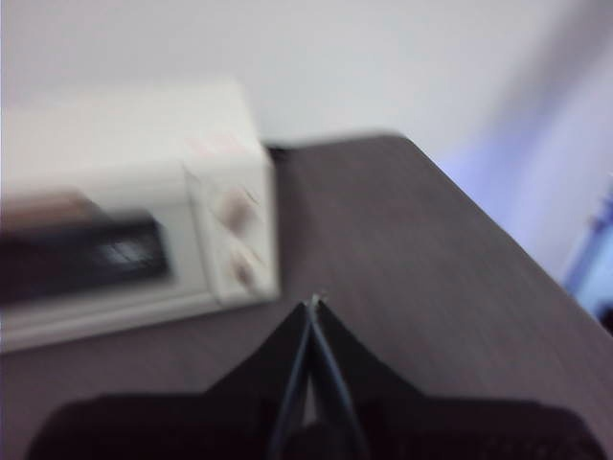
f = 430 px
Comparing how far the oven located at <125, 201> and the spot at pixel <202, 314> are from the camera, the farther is the spot at pixel <202, 314>.
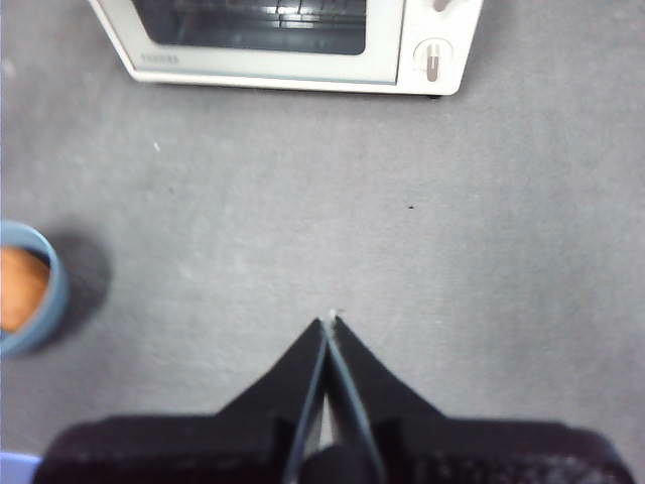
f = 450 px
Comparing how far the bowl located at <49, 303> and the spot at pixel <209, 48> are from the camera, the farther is the spot at pixel <209, 48>.
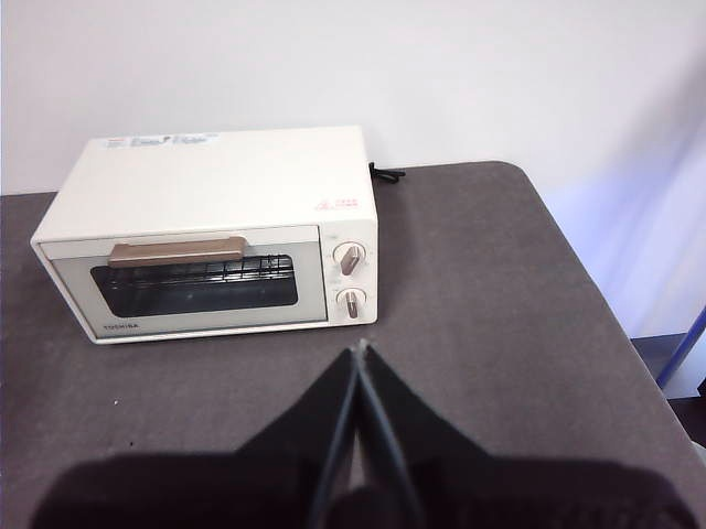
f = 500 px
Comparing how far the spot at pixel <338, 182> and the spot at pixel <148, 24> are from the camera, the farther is the spot at pixel <148, 24>.
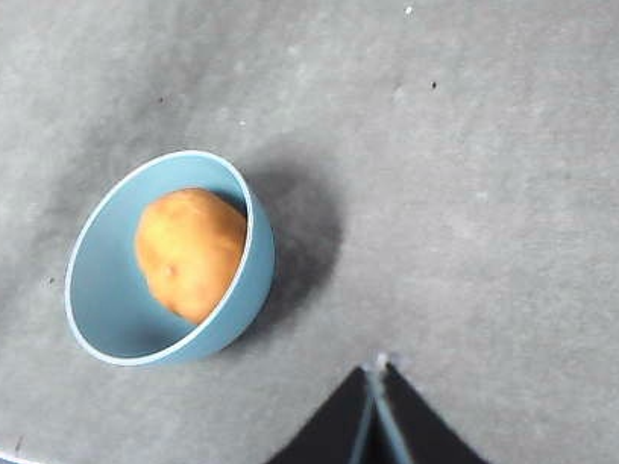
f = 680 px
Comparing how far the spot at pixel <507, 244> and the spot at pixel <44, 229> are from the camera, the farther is the spot at pixel <44, 229>.
